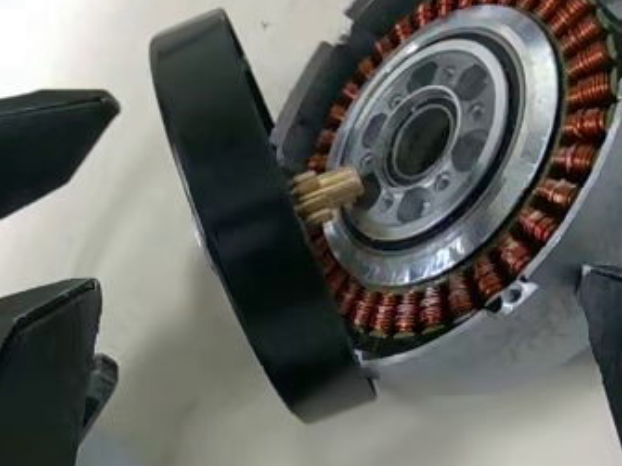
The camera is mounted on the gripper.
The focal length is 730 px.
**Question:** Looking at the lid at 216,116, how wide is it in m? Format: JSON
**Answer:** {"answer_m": 0.017}

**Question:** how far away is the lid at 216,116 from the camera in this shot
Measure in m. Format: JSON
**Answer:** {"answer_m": 0.119}

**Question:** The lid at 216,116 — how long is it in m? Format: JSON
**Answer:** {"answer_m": 0.077}

